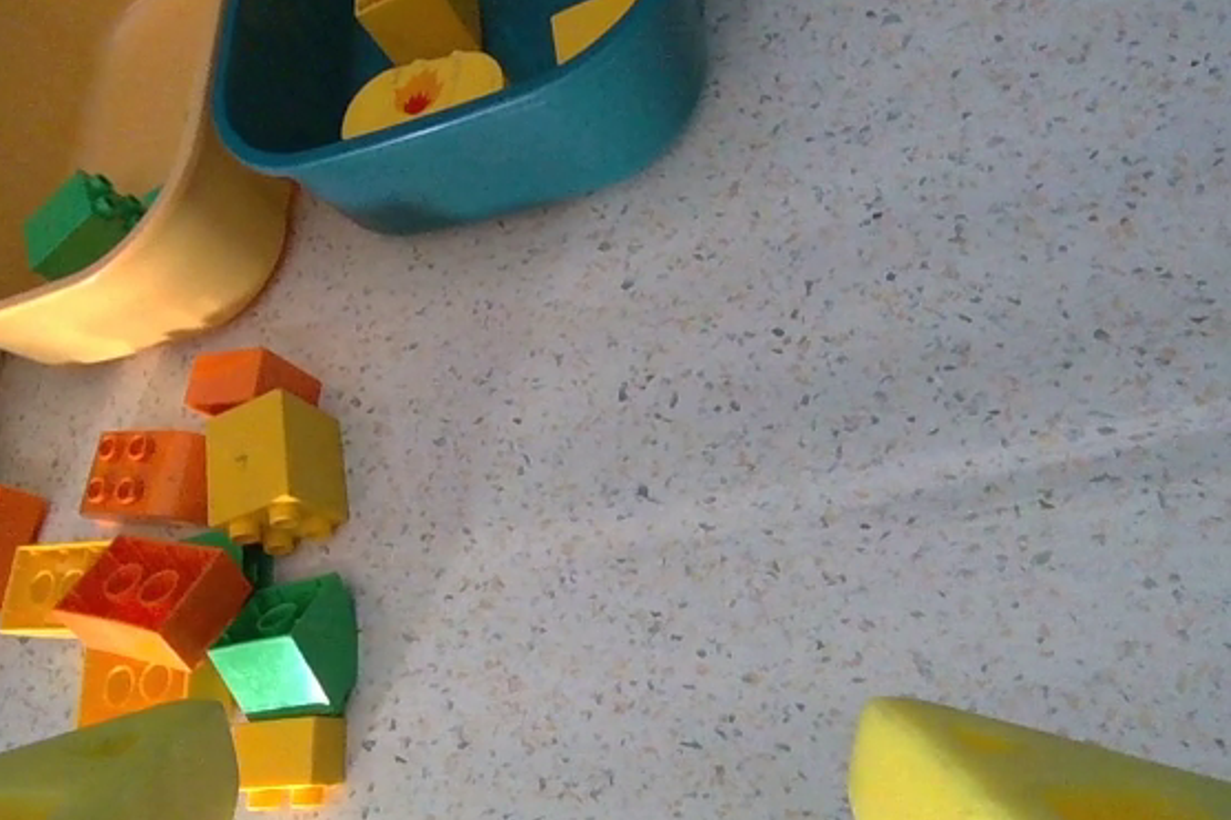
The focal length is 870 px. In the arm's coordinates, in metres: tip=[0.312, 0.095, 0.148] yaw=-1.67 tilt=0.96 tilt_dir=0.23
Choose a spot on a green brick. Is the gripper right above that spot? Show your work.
Green brick: pixel (89, 219)
Going straight down, the gripper lands at: (778, 778)
Error right in the picture ≈ -0.244 m
Error up in the picture ≈ 0.214 m
Picture right, in the arm's axes = (cos(yaw), sin(yaw)) = (cos(-1.67), sin(-1.67)) = (-0.099, -0.995)
Picture up, in the arm's axes = (-sin(yaw), cos(yaw)) = (0.995, -0.099)
Move = error right · picture right + error up · picture up = -0.244 · (-0.099, -0.995) + 0.214 · (0.995, -0.099) = (0.237, 0.222) m
New position = tip + move = (0.312, 0.095) + (0.237, 0.222) = (0.549, 0.317) m
Length of the move = √(0.237² + 0.222²) = 0.325 m
Lined up (within 0.02 m)? 0.325 ≥ 0.02, so no
